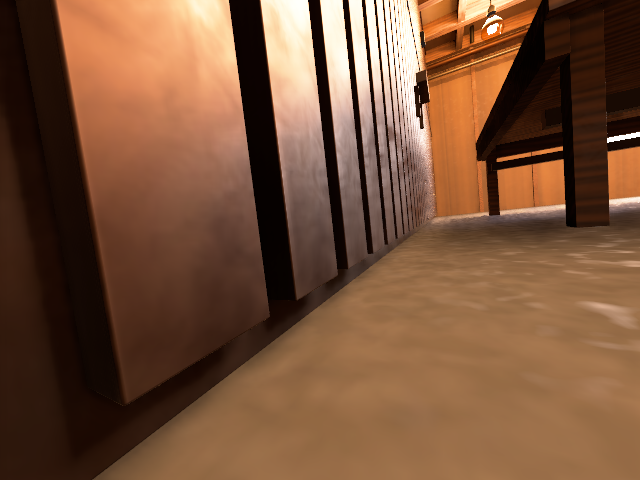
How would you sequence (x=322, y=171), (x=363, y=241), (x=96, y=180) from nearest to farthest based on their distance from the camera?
(x=96, y=180), (x=322, y=171), (x=363, y=241)

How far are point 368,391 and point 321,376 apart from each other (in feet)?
0.138

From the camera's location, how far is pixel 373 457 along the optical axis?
12.8 centimetres

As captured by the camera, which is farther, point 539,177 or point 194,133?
point 539,177

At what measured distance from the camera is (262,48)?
0.232 m

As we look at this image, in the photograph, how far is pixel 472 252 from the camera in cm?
66.7

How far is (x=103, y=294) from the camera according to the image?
11.1 centimetres

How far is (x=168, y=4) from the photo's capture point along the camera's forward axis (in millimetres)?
148

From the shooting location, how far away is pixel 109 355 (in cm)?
11.5

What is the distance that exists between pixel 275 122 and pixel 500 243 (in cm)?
82.5

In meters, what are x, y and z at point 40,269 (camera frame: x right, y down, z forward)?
(-0.141, 0.015, 0.121)

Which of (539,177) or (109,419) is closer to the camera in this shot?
(109,419)

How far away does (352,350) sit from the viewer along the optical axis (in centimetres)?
23.5

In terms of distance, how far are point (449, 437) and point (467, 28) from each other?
6086 mm

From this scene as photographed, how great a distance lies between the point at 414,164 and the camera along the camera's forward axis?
1.423 meters

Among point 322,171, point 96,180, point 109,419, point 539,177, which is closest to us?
point 96,180

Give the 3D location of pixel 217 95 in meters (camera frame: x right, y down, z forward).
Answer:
(-0.076, -0.107, 0.176)

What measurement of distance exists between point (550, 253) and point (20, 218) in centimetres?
80.5

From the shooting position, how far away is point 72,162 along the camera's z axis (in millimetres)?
110

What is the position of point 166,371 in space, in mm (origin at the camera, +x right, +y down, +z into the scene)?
(-85, 73, 132)

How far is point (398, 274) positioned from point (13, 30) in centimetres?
54.0

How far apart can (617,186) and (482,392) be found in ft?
19.259

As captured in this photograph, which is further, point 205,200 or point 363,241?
point 363,241
